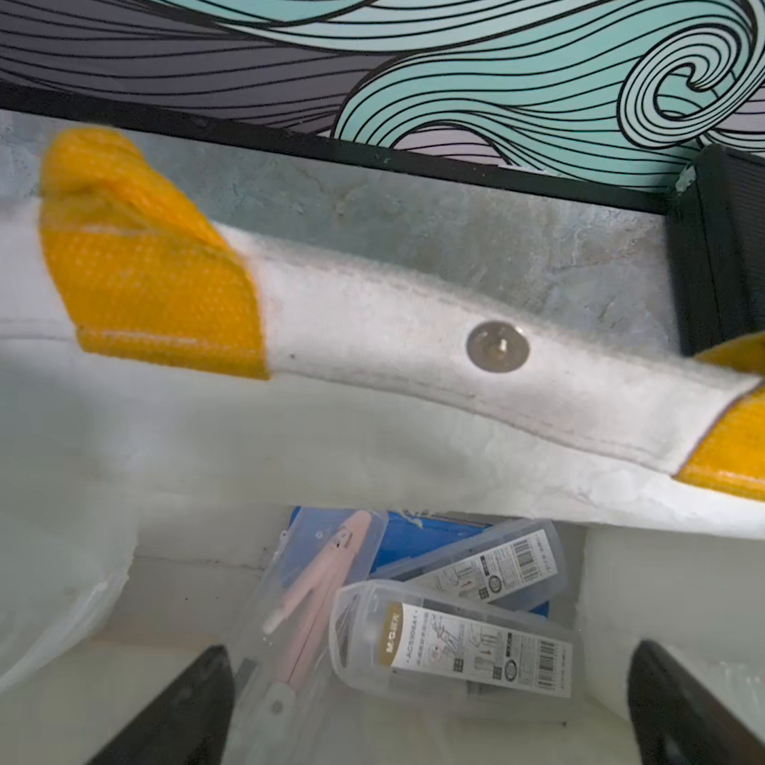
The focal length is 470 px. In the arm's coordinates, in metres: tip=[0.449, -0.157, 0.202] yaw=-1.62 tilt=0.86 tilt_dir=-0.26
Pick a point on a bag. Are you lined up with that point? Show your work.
Bag: pixel (59, 371)
Spot straight below the gripper: (367, 619)
Error right in the picture ≈ -0.084 m
Error up in the picture ≈ 0.056 m
Picture right, in the arm's axes = (cos(yaw), sin(yaw)) = (cos(-1.62), sin(-1.62)) = (-0.049, -0.999)
Picture up, in the arm's axes = (-sin(yaw), cos(yaw)) = (0.999, -0.049)
Move = error right × picture right + error up × picture up = -0.084 × (-0.049, -0.999) + 0.056 × (0.999, -0.049) = (0.060, 0.081) m
Goal = tip + move = (0.449, -0.157) + (0.060, 0.081) = (0.509, -0.076) m
Length of the move = √(0.060² + 0.081²) = 0.101 m
Lined up (within 0.02 m)? 0.101 ≥ 0.02, so no
